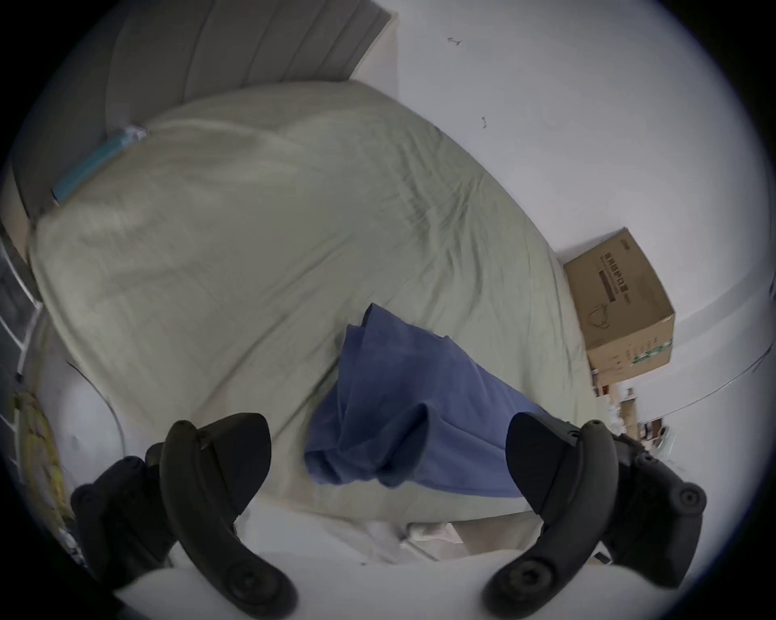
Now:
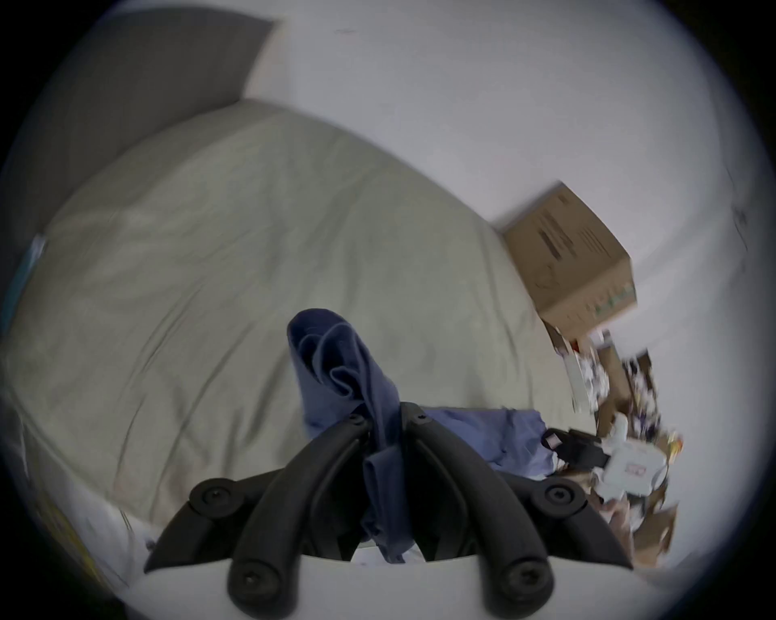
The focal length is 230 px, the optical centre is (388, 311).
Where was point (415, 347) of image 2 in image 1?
[516, 342]
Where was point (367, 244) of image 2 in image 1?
[482, 241]
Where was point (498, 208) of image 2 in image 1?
[565, 241]
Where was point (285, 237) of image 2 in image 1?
[427, 212]
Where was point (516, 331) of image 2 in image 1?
[572, 357]
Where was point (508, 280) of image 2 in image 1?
[568, 310]
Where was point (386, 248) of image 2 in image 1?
[494, 250]
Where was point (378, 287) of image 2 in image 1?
[493, 281]
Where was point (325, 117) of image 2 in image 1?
[429, 116]
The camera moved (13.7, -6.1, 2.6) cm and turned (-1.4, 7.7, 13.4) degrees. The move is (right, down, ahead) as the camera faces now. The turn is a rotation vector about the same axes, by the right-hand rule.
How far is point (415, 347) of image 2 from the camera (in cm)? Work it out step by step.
In image 1: (516, 342)
Lens distortion: too large to triangulate
Estimated depth ≈ 36.4 cm
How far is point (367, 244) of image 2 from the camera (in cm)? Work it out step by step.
In image 1: (482, 241)
Lens distortion: too large to triangulate
Estimated depth ≈ 42.8 cm
